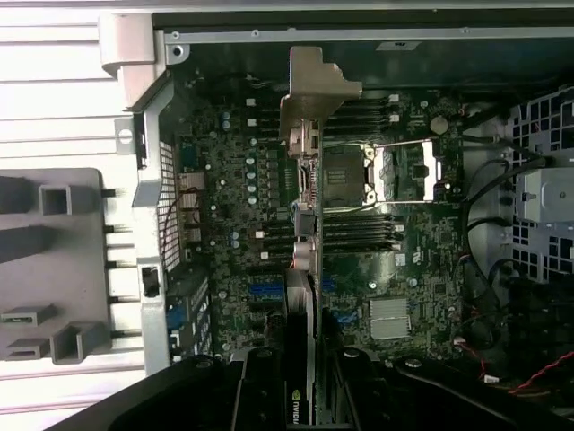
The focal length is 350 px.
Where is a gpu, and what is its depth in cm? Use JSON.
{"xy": [305, 269], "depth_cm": 15.5}
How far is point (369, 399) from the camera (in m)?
0.081
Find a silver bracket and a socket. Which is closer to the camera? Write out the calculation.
Silver bracket: at (315, 86), depth ≈ 11.9 cm
Socket: at (346, 170), depth ≈ 37.9 cm
Depths: 11.9 < 37.9
Closer: silver bracket
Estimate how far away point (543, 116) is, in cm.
35.3
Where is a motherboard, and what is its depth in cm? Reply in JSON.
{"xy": [224, 180], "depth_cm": 36.5}
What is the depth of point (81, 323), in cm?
38.5
